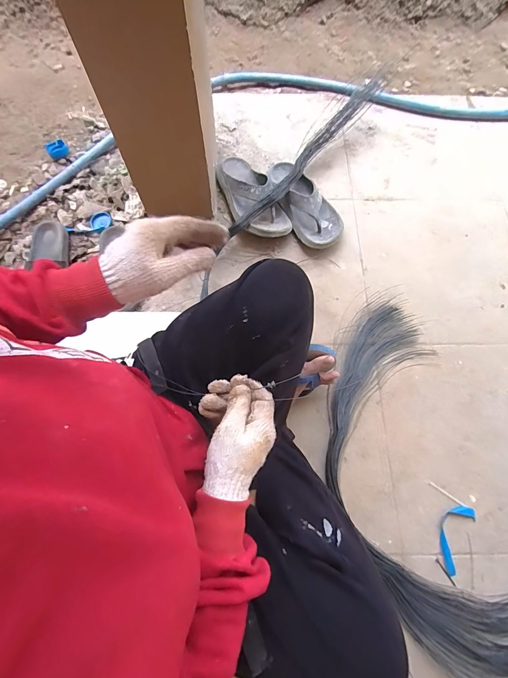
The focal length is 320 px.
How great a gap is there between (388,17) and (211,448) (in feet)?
4.60

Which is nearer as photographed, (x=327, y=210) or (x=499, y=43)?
(x=327, y=210)

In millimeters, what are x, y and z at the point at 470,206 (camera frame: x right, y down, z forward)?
(555, -339, 812)

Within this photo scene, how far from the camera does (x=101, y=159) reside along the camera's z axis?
92.6 cm

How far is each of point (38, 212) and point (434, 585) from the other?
122.2 cm

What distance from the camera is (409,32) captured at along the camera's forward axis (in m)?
1.02

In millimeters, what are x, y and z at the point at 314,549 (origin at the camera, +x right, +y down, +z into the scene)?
(78, 270, 407)

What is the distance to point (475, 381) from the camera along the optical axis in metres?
0.67

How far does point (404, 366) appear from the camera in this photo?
678 mm

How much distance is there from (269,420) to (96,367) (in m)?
0.20

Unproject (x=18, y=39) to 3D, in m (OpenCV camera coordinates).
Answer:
(-0.804, -1.021, 1.084)

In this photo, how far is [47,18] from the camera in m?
1.07

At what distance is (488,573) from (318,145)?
98.5 centimetres

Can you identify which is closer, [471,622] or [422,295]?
[471,622]

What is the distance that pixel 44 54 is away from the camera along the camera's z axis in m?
1.05

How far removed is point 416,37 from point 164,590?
1517 mm

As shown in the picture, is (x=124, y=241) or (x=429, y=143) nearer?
(x=124, y=241)

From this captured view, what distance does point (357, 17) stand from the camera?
3.320ft

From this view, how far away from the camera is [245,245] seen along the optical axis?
2.565 feet

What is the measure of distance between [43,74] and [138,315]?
3.227ft

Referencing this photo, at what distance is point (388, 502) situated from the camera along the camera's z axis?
1.914ft

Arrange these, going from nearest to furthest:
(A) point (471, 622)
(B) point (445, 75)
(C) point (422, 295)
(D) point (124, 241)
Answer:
(D) point (124, 241) < (A) point (471, 622) < (C) point (422, 295) < (B) point (445, 75)

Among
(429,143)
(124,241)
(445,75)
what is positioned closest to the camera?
(124,241)
